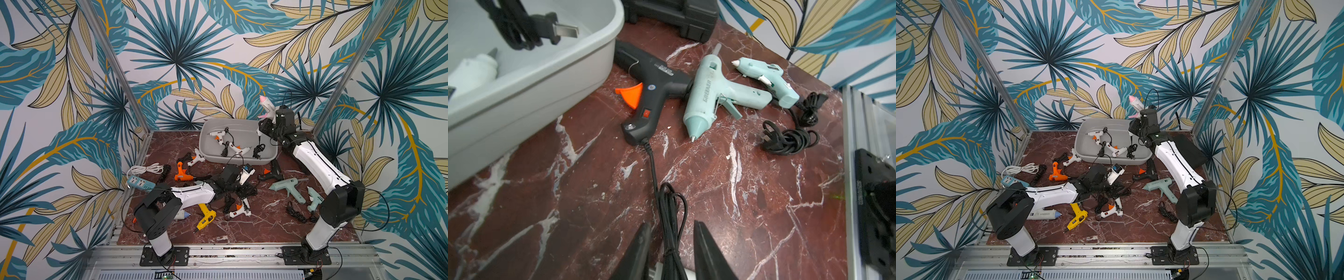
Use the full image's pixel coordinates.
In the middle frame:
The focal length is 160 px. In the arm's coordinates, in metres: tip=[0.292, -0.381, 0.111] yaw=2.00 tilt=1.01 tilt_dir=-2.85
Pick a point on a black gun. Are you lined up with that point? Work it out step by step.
Black gun: pixel (656, 89)
Where the gripper would land, going straight down: (652, 231)
Error right in the picture ≈ -0.009 m, after correcting for the viewing angle (in raw pixels, the point is right of the landing spot)
Error up in the picture ≈ 0.169 m
Picture right, in the arm's axes = (cos(yaw), sin(yaw)) = (cos(2.00), sin(2.00)) = (-0.416, 0.909)
Picture up, in the arm's axes = (-sin(yaw), cos(yaw)) = (-0.909, -0.416)
Move = error right × picture right + error up × picture up = -0.009 × (-0.416, 0.909) + 0.169 × (-0.909, -0.416) = (-0.150, -0.078) m
New position = tip + move = (0.292, -0.381) + (-0.150, -0.078) = (0.142, -0.459) m
Distance to move = √((-0.150)² + (-0.078)²) = 0.169 m
Lined up (within 0.02 m)? 0.169 ≥ 0.02, so no
